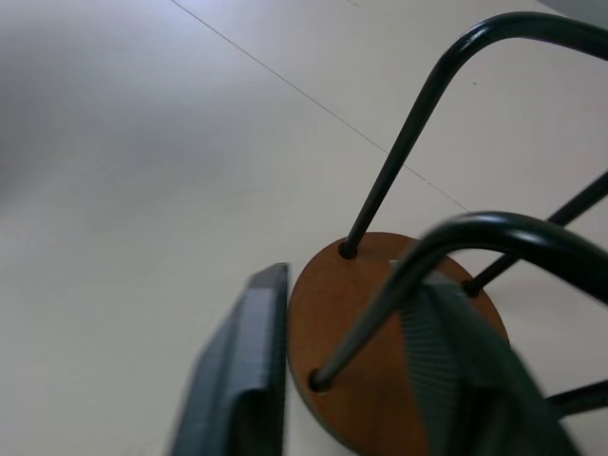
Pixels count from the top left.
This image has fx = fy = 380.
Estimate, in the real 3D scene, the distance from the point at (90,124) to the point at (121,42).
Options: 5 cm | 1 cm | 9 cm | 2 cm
9 cm

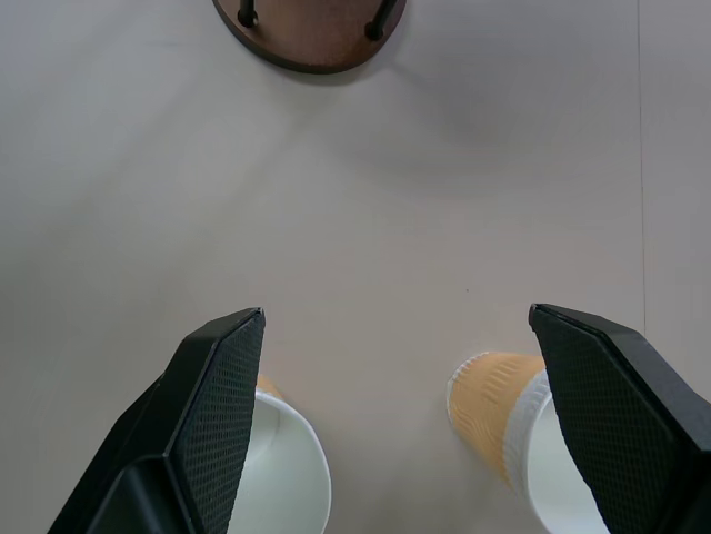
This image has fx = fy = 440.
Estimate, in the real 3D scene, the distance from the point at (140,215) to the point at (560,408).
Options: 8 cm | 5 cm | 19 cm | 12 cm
19 cm

